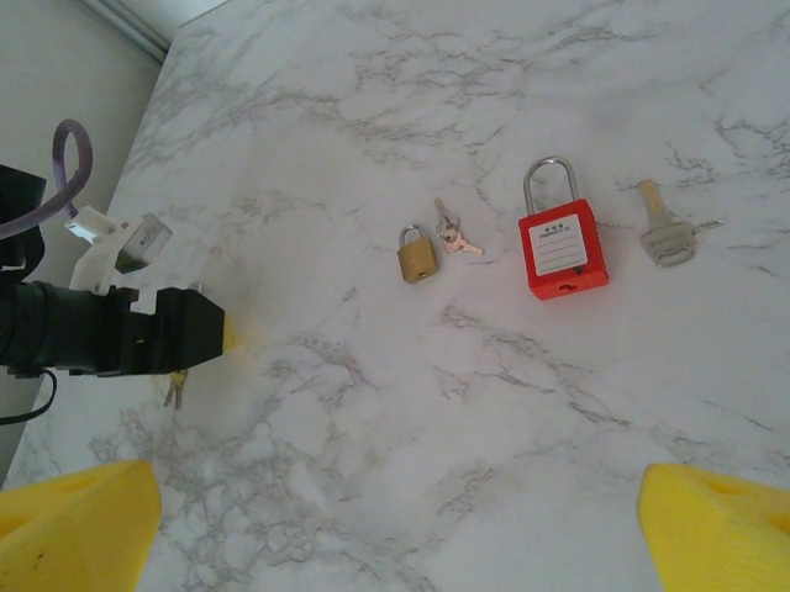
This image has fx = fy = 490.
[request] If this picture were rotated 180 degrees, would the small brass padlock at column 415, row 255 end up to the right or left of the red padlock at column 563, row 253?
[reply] right
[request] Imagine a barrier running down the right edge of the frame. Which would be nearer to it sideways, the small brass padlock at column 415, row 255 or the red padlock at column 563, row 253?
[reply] the red padlock
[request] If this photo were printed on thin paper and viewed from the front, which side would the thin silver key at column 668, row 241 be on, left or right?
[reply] right
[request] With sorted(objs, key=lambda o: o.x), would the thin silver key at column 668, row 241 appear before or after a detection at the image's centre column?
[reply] after
